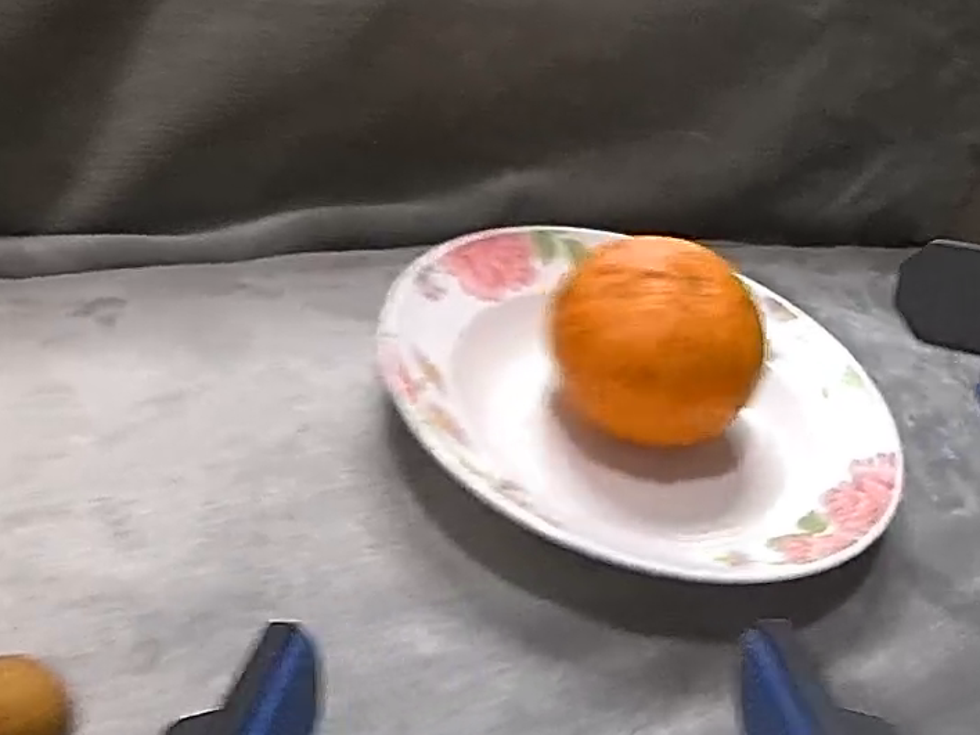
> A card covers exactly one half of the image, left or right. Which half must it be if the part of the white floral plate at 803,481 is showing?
Left
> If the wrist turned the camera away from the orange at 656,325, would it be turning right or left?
Left
